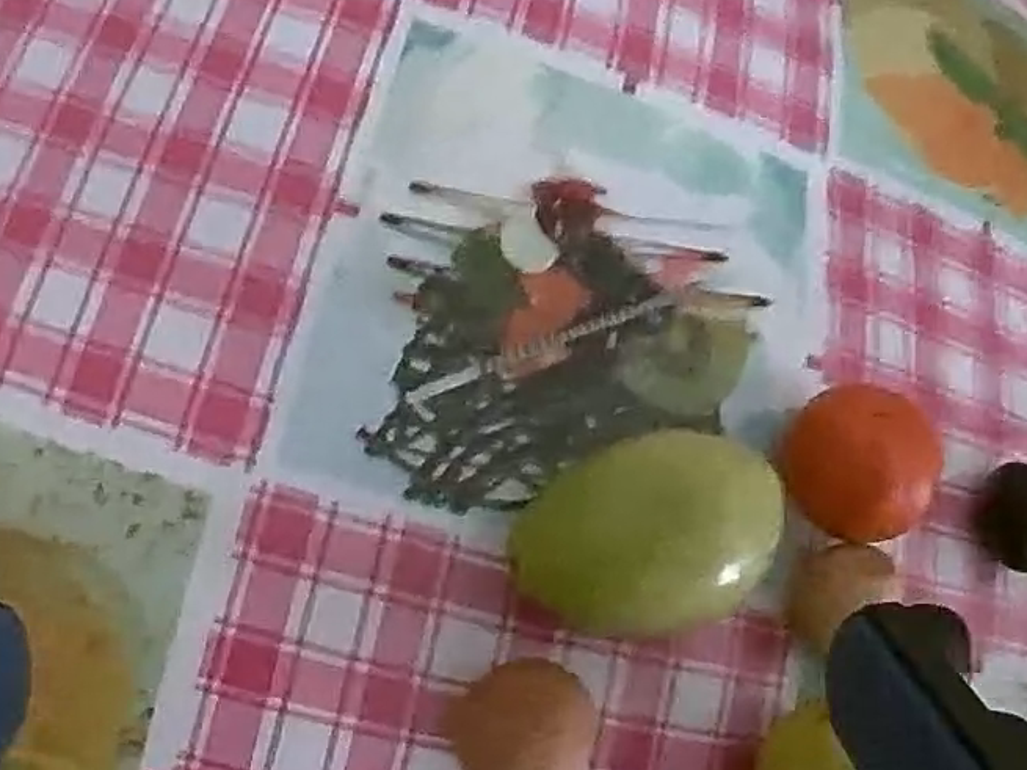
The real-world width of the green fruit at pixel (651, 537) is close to 36 mm.
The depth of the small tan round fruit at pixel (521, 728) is 156 mm.
